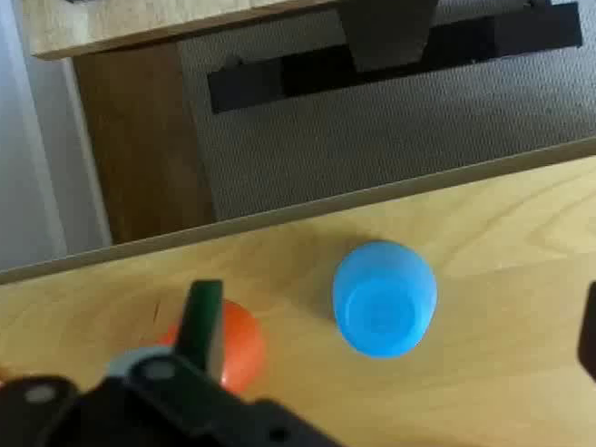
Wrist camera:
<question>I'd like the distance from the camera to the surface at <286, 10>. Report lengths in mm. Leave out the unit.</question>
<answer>586</answer>
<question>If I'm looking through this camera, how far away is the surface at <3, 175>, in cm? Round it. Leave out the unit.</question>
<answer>105</answer>
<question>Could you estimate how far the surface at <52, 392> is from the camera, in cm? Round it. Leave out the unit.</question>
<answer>10</answer>
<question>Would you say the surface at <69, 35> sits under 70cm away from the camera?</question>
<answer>yes</answer>
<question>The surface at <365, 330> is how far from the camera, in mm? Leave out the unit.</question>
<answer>415</answer>
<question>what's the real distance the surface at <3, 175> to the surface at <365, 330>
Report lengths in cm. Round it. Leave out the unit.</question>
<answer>83</answer>
